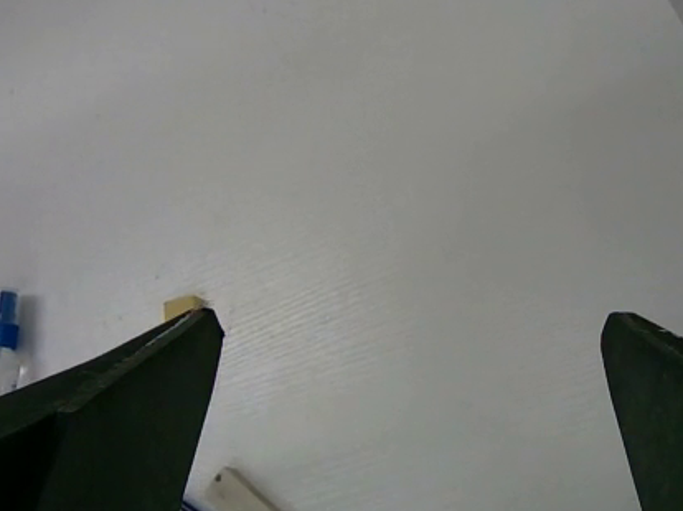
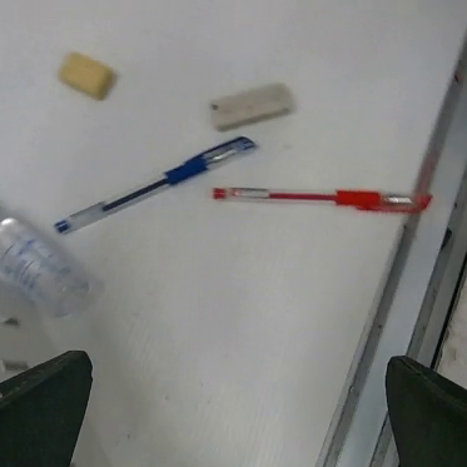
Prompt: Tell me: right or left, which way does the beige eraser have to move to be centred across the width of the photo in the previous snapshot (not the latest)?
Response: Right.

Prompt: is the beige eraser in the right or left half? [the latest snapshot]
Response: Left.

